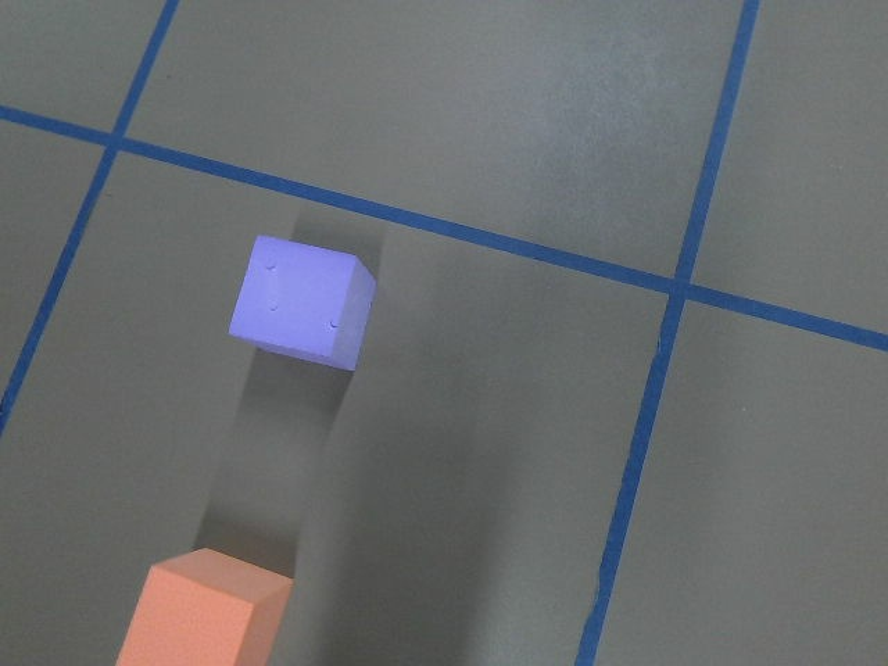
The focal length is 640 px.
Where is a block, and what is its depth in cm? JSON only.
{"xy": [211, 609], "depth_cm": 33.1}
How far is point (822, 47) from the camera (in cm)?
42.4
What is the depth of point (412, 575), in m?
0.385
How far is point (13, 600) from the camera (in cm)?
40.3
